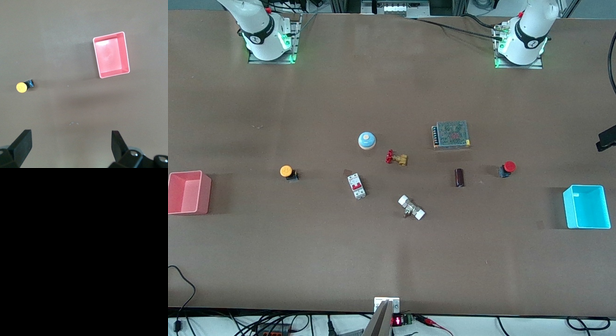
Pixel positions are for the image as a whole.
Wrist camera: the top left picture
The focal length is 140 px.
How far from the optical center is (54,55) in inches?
21.40

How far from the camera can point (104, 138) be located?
61.4 centimetres

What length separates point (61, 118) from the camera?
597 millimetres

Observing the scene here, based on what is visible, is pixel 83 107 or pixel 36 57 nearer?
pixel 36 57

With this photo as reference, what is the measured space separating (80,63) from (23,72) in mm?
238

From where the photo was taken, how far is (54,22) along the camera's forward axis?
20.42 inches

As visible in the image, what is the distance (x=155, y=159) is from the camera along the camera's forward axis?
3.86 inches

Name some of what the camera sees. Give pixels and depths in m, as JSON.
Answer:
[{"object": "pink bin", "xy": [111, 54], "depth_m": 0.541}]

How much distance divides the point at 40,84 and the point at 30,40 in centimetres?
18.0

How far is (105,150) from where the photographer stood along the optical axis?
0.626 m

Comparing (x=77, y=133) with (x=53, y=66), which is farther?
(x=77, y=133)

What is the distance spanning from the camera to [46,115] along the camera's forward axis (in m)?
0.594

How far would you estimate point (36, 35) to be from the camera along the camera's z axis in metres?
0.528

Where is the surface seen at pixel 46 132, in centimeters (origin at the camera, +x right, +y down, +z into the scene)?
(-17.0, 22.2, 61.1)

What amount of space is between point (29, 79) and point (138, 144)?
565mm

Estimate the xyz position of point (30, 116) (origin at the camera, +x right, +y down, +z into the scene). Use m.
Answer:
(-0.239, 0.142, 0.595)

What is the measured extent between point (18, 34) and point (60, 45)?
17.1cm

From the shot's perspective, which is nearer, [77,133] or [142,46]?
[142,46]
